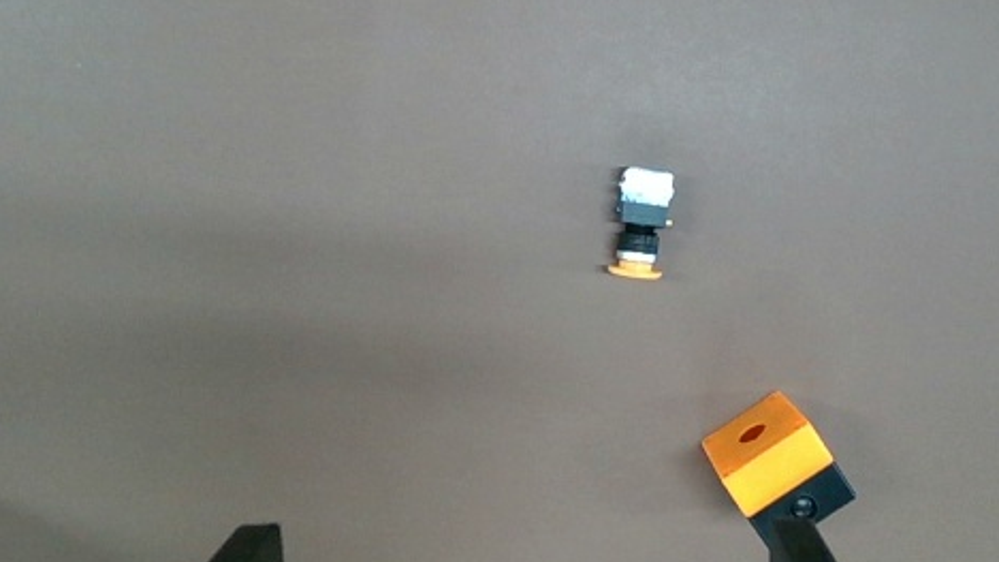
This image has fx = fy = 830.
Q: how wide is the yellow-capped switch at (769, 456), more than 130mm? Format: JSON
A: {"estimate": false}
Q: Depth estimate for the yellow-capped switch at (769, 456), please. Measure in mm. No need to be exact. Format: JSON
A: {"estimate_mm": 555}
